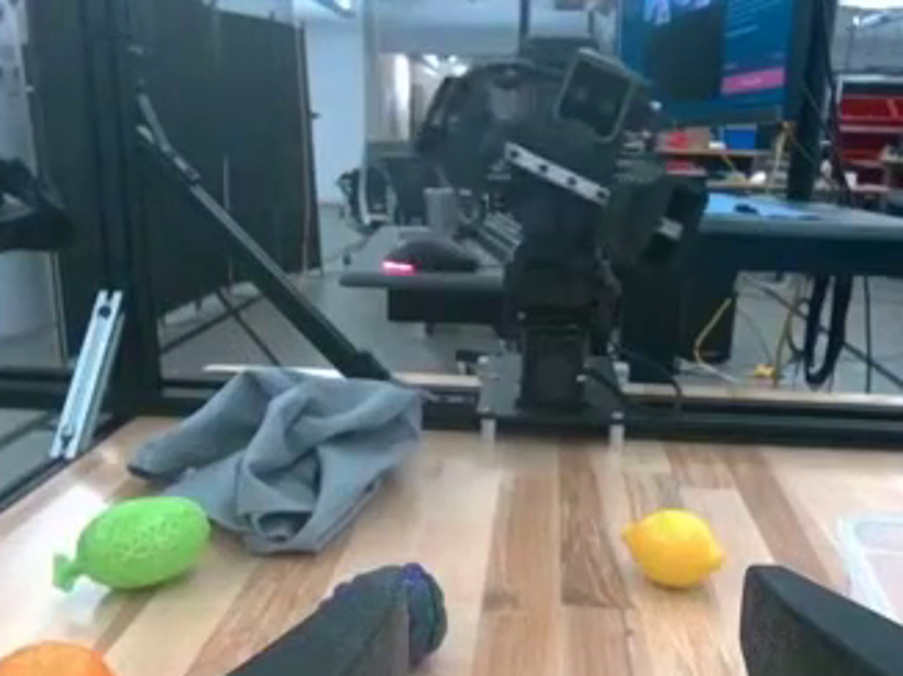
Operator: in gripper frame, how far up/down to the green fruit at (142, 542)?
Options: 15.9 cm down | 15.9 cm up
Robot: 15.9 cm down
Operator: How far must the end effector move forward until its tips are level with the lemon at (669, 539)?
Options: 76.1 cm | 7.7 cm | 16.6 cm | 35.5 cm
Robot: 35.5 cm
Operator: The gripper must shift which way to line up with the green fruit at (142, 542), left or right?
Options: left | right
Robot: left
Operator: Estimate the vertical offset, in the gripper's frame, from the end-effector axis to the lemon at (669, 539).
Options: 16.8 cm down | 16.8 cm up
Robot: 16.8 cm down
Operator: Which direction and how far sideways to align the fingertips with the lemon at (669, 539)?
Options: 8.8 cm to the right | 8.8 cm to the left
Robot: 8.8 cm to the right
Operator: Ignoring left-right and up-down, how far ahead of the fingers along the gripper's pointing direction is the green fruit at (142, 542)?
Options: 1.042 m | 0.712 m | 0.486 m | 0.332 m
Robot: 0.332 m
